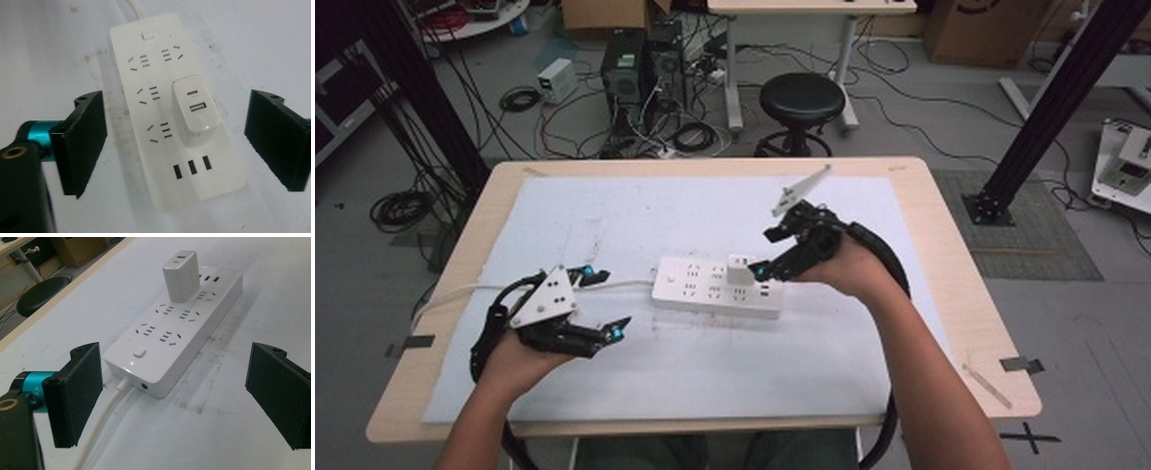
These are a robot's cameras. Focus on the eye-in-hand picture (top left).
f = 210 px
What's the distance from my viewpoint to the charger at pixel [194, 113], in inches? 6.2 in
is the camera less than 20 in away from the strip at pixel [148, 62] yep
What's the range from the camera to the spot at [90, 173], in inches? 3.7 in
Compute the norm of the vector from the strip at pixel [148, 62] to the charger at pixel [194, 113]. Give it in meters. 0.104 m
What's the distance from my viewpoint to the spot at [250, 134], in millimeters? 119 mm
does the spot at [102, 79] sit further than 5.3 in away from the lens yep
